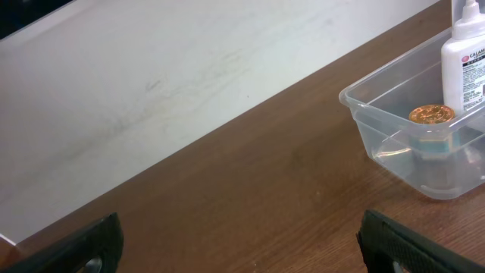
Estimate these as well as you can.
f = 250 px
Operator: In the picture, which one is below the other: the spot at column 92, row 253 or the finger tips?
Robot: The spot at column 92, row 253
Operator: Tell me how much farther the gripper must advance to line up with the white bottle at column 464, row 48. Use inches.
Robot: 8 in
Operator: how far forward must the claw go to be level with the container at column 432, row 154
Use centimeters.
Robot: 11 cm
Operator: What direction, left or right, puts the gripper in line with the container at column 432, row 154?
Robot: Right
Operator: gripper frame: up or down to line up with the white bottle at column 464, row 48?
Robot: Up
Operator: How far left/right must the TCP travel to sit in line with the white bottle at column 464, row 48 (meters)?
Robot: Right 0.23 m
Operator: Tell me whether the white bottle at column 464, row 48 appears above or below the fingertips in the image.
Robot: Above
